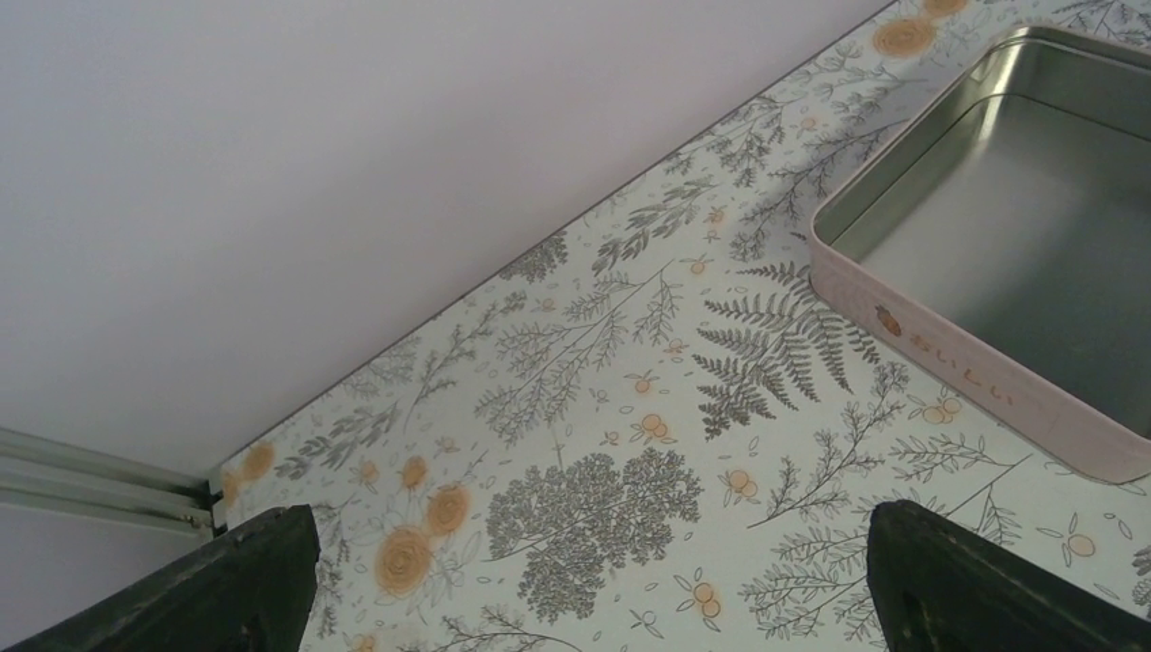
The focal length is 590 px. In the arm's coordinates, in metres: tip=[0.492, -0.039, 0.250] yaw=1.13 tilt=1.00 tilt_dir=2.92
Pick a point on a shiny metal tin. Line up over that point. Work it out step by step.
Shiny metal tin: pixel (980, 237)
Where the gripper would land: (746, 623)
Gap right in the picture ≈ 0.161 m
Gap up in the picture ≈ 0.196 m
Picture right, in the arm's axes = (cos(yaw), sin(yaw)) = (cos(1.13), sin(1.13)) = (0.427, 0.904)
Picture up, in the arm's axes = (-sin(yaw), cos(yaw)) = (-0.904, 0.427)
Move = gap right × picture right + gap up × picture up = 0.161 × (0.427, 0.904) + 0.196 × (-0.904, 0.427) = (-0.108, 0.229) m
Goal = tip + move = (0.492, -0.039) + (-0.108, 0.229) = (0.384, 0.190) m
Distance to move = √((-0.108)² + 0.229²) = 0.253 m
Lined up before moving (within 0.02 m)? 0.253 ≥ 0.02, so no
